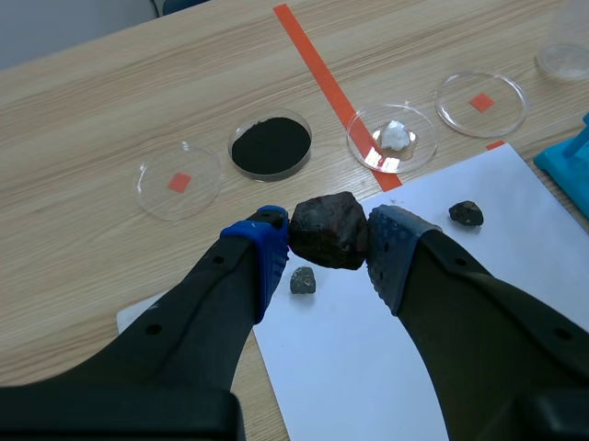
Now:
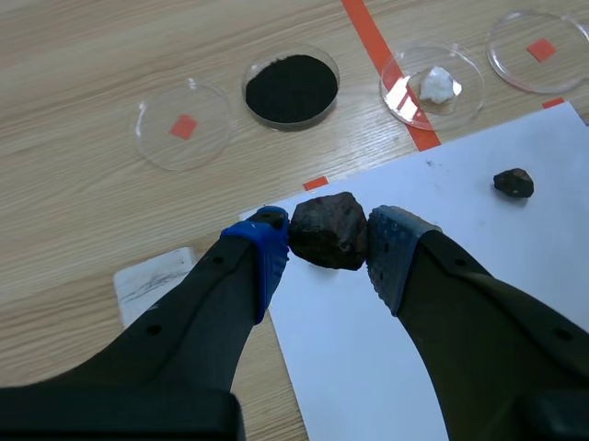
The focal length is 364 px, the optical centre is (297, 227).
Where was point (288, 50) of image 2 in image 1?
[268, 114]
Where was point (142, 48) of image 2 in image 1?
[143, 118]
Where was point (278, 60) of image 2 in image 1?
[259, 122]
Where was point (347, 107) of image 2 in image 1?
[320, 158]
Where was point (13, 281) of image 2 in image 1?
[25, 326]
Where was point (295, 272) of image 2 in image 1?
[279, 303]
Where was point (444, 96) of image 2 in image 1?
[401, 145]
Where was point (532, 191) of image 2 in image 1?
[482, 220]
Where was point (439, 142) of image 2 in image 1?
[400, 183]
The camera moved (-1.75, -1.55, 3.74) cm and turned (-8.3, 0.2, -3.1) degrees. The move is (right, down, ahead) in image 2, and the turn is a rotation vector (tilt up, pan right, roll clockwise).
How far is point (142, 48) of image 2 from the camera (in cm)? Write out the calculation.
Same point in image 1: (143, 118)
Lens distortion: small
Without the rotation = (143, 118) rotated by (8.3, -0.2, 3.1) degrees = (140, 48)
Shift in x = 140 - 142 = -2 px, too small to triangulate
Depth ≈ 35.9 cm
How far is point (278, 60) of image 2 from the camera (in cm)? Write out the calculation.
Same point in image 1: (259, 122)
Lens distortion: small
Without the rotation = (259, 122) rotated by (8.3, -0.2, 3.1) degrees = (263, 60)
Shift in x = 263 - 278 = -15 px
Pixels from centre = 263 - 297 = -34 px
Depth = (focal length * move right - pixels from centre * move ahead) / shift = (364 * (-1.75) - (-34) * 3.74) / (-15) = (-637 - (-127.16)) / (-15) = -509.84 / (-15) = 34.0 cm
